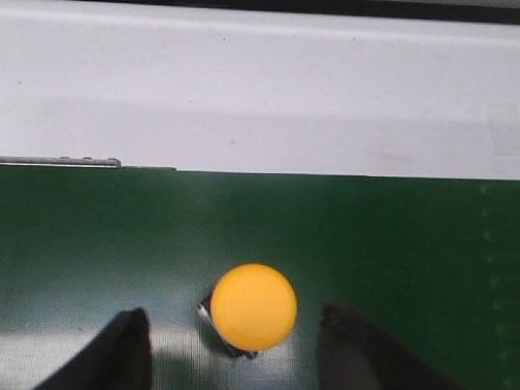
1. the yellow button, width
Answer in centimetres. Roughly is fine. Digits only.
3
